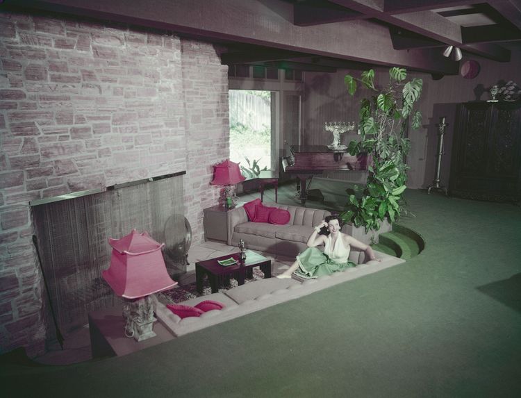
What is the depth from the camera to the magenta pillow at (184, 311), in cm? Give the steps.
Edges: (166, 307), (203, 313)
Real span parallel to the image plane ≈ 34.8 cm
Span in pixels = √((203 − 166)² + (313 − 307)²) = 37 px
Focal length ≈ 420 px
Distance from the camera = focal length × real span ÷ span in pixels = 420 × 34.8 ÷ 37 = 395.0 cm
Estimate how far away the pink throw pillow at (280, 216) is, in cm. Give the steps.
Edges: (268, 216), (290, 216)
Real span parallel to the image plane ≈ 38.5 cm
Span in pixels = 290 − 268 = 22 px
Distance from the camera = focal length × real span ÷ span in pixels = 420 × 38.5 ÷ 22 = 735.0 cm
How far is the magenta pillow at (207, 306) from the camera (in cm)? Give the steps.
Edges: (195, 307), (222, 304)
Real span parallel to the image plane ≈ 26.6 cm
Span in pixels = √((222 − 195)² + (307 − 304)²) = 27 px
Distance from the camera = focal length × real span ÷ span in pixels = 420 × 26.6 ÷ 27 = 413.8 cm
